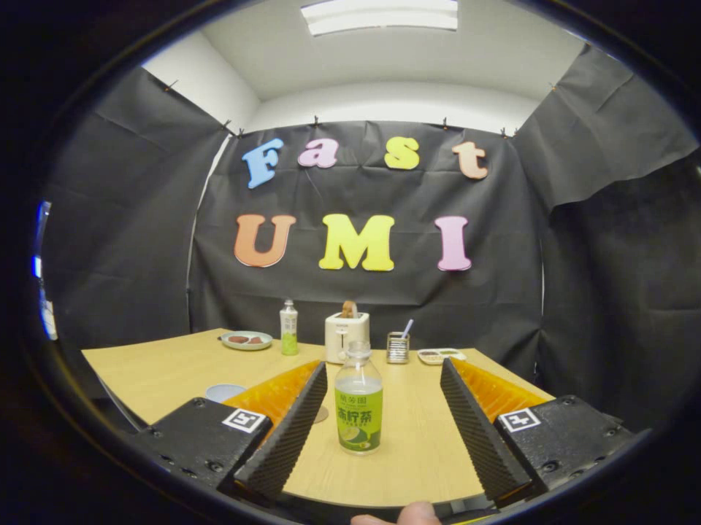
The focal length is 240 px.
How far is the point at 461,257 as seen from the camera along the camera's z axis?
2.995ft

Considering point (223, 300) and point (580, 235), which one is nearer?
point (580, 235)

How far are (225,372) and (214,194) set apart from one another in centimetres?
119.2

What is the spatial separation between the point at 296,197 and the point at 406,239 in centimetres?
58.9

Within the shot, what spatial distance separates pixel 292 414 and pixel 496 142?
147.7 centimetres

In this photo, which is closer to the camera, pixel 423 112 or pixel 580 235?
pixel 580 235

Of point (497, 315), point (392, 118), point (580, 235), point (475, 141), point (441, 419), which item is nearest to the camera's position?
point (441, 419)

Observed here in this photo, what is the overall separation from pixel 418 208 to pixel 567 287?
76.2 cm

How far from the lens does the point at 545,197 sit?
0.724 metres

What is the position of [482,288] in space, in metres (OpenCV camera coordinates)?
(0.549, 0.125, 0.873)

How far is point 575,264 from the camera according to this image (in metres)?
0.561

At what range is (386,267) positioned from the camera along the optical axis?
0.980m

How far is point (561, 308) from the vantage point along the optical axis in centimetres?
62.1

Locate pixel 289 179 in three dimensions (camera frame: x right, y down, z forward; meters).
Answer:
(-0.340, -0.508, 1.160)

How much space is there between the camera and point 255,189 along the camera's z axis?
3.886 ft

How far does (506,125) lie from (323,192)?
4.290ft

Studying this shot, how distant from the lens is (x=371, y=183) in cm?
106.6

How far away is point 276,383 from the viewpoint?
10.6 cm

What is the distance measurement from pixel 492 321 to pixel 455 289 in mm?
240

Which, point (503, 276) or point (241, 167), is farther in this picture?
point (241, 167)

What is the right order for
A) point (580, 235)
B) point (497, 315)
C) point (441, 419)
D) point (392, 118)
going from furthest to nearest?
1. point (392, 118)
2. point (497, 315)
3. point (580, 235)
4. point (441, 419)

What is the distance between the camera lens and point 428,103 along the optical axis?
1.207m

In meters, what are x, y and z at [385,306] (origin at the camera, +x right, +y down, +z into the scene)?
(0.140, 0.209, 0.949)
